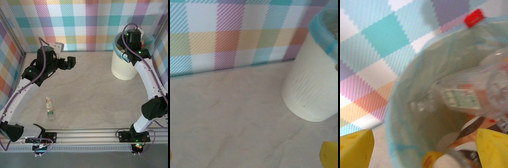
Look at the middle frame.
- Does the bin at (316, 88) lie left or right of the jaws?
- right
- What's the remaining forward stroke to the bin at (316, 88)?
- 33 cm
